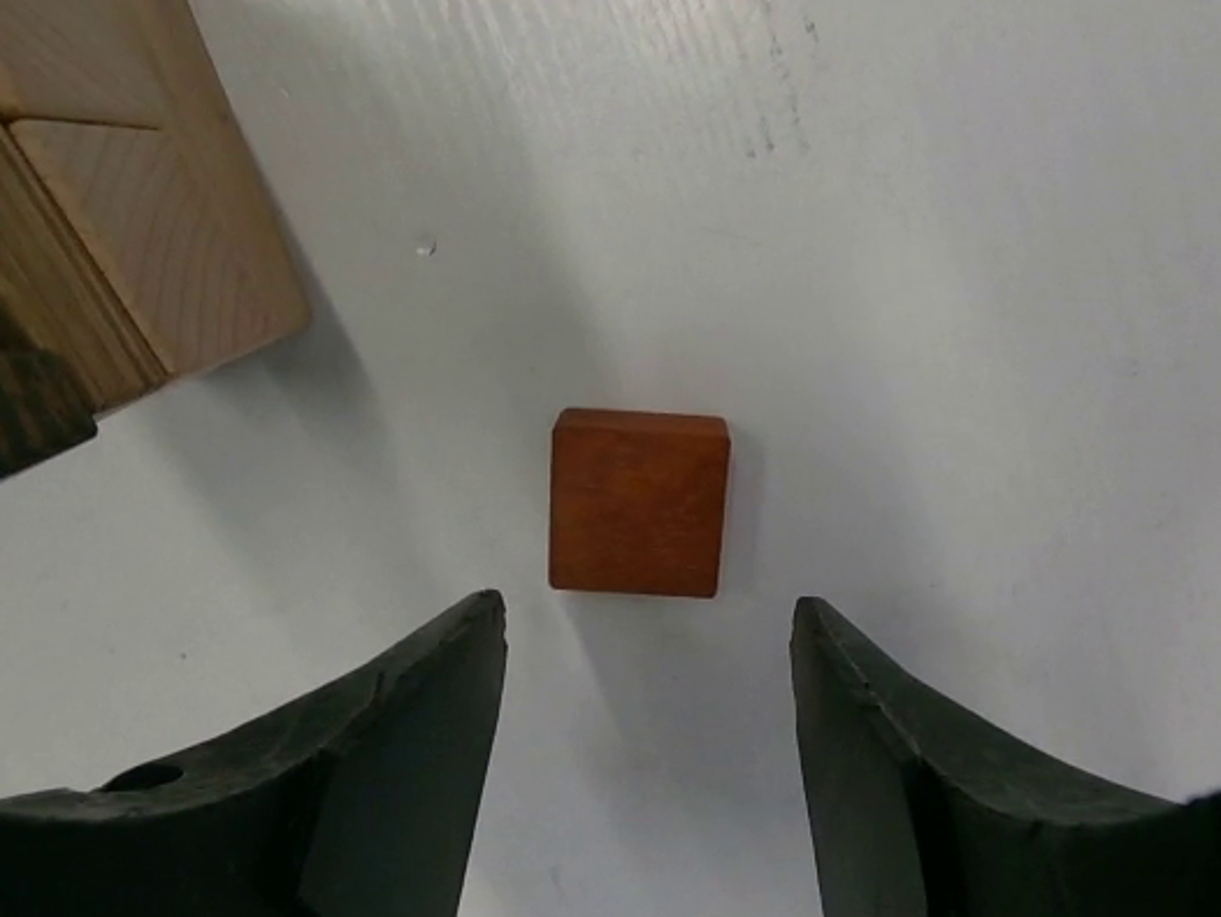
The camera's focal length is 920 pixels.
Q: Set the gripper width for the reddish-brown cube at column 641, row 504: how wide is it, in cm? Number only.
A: 2.9
